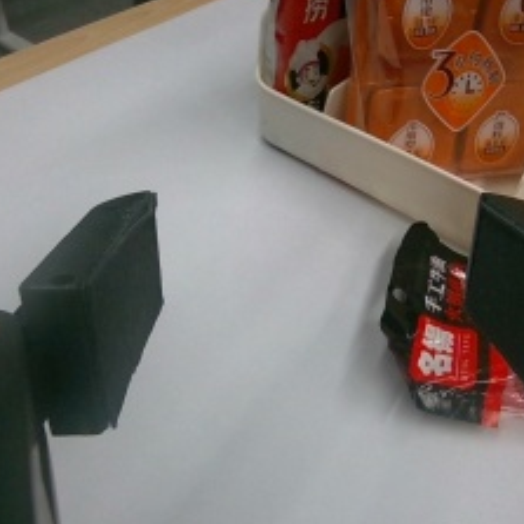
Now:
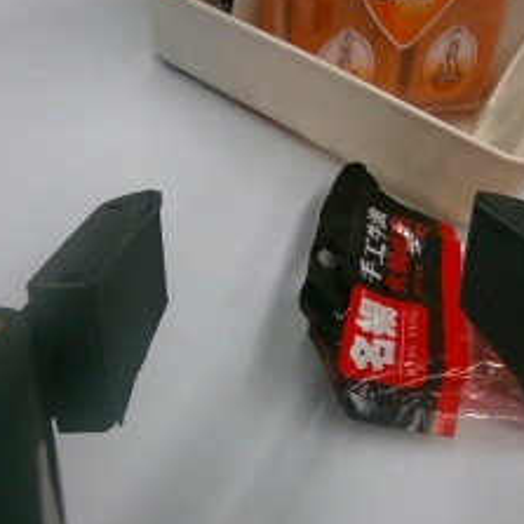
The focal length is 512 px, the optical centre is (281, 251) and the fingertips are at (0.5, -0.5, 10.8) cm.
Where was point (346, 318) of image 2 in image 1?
[415, 338]
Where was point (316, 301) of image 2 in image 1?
[392, 325]
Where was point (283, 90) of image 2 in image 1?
[362, 166]
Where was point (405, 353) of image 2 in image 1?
[459, 364]
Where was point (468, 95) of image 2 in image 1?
[513, 162]
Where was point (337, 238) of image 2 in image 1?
[407, 279]
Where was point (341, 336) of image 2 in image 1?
[411, 351]
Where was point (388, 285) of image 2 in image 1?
[447, 315]
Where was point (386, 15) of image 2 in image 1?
[442, 108]
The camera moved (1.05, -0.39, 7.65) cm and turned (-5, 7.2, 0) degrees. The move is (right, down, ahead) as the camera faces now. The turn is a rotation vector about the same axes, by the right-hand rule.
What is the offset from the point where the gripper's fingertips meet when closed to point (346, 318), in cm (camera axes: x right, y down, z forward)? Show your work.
Same point in image 1: (415, 338)
Lens distortion: small
With the camera's turn undone = (415, 338) rotated by (5, -7.2, 0) degrees = (347, 291)
Parallax in y = 291 - 318 = -27 px
Pixels from centre = 291 - 251 = 40 px
Depth = (focal length × move down - pixels from centre × move ahead) / parallax = (512 × (-0.39) - 40 × 7.65) / (-27) = (-199.68 - 306) / (-27) = -505.68 / (-27) = 18.7 cm
Right of the camera = (x - centre x) × depth / focal length = (346 - 281) × 18.7 / 512 = 2.4 cm
Down from the camera = (y - centre y) × depth / focal length = (318 - 251) × 18.7 / 512 = 2.4 cm
From the fingertips = (right, down, depth) - fingertips = (2.4, 2.4, 18.7) - (0.5, -0.5, 10.8) = (1.9, 2.9, 7.9) cm
Is that point where the fingertips would close? no
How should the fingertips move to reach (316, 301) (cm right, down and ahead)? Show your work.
Same point in image 1: (392, 325)
Lens distortion: small
With the camera's turn undone = (392, 325) rotated by (5, -7.2, 0) degrees = (325, 279)
Parallax in y = 279 - 301 = -22 px
Pixels from centre = 279 - 251 = 28 px
Depth = (focal length × move down - pixels from centre × move ahead) / parallax = (512 × (-0.39) - 28 × 7.65) / (-22) = (-199.68 - 214.2) / (-22) = -413.88 / (-22) = 18.8 cm
Right of the camera = (x - centre x) × depth / focal length = (316 - 281) × 18.8 / 512 = 1.3 cm
Down from the camera = (y - centre y) × depth / focal length = (301 - 251) × 18.8 / 512 = 1.8 cm
From the fingertips = (right, down, depth) - fingertips = (1.3, 1.8, 18.8) - (0.5, -0.5, 10.8) = (0.8, 2.3, 8.0) cm
Is that point where the fingertips would close? no
